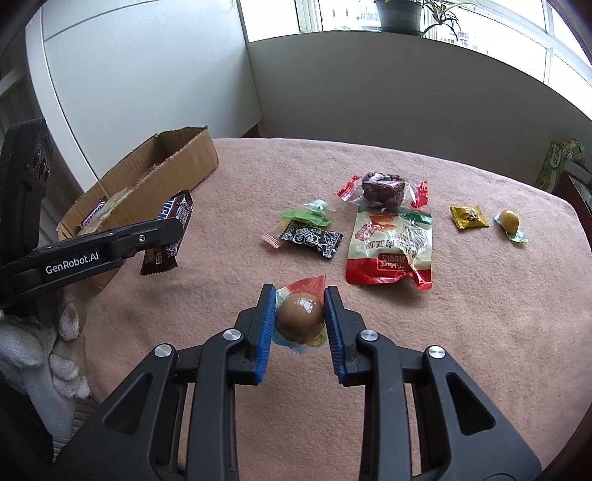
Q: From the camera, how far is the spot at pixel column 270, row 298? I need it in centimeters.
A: 10.6 centimeters.
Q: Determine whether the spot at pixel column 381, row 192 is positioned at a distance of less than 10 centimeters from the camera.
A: No.
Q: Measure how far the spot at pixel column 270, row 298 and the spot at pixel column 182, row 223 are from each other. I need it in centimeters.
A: 11.4 centimeters.
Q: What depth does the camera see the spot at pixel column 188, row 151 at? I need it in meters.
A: 0.259 meters.
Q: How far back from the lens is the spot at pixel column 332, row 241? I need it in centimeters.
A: 19.9 centimeters.
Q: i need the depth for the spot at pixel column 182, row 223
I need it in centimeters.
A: 17.3 centimeters.
